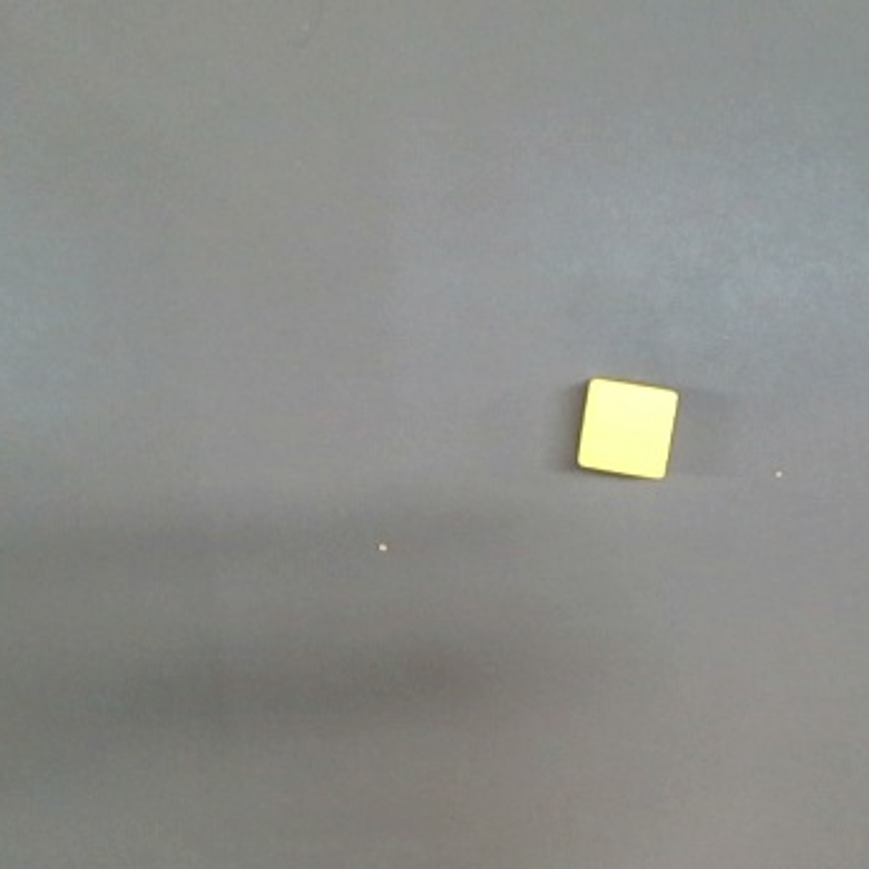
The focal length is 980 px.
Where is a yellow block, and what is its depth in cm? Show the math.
Pixel: (629, 420)
Opposite edges: (583, 422), (672, 436)
Span in the image = √((672 − 583)² + (436 − 422)²) = 90 px
Actual span ≈ 5.1 cm
Distance = focal length × actual span / span in the image = 980 × 5.1 / 90 = 55.5 cm
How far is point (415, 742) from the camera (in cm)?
62.5
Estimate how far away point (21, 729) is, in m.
0.627
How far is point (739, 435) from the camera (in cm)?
58.3
